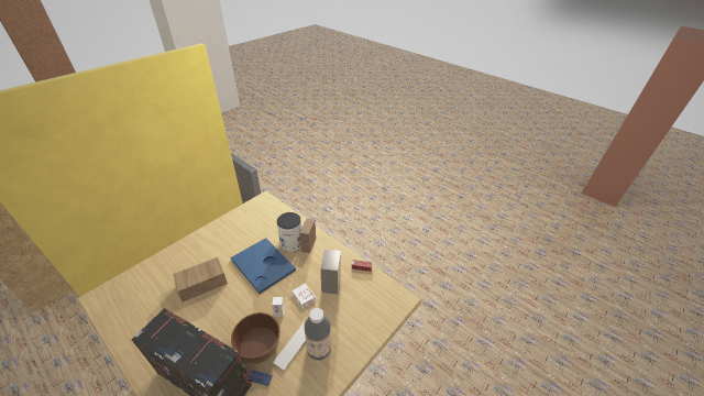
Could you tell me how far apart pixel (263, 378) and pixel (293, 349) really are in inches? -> 3.6
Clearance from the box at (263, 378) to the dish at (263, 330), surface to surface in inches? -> 0.6
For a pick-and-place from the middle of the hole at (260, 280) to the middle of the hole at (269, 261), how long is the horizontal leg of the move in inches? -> 2.8
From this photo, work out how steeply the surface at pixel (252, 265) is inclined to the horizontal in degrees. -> 0
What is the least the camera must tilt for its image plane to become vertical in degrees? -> 41
